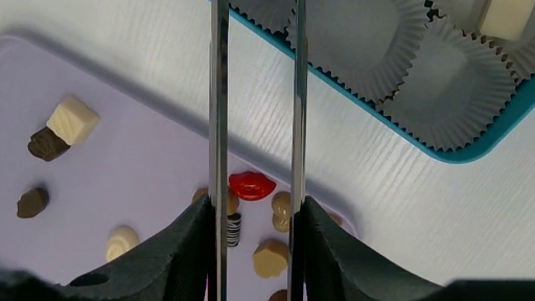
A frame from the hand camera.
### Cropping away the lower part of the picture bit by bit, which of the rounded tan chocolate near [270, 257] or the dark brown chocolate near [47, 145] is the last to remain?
the dark brown chocolate

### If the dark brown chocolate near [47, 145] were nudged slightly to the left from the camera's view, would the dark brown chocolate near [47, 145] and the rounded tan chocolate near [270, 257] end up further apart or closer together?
further apart

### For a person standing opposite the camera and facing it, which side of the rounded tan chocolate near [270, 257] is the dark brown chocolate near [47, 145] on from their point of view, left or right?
right

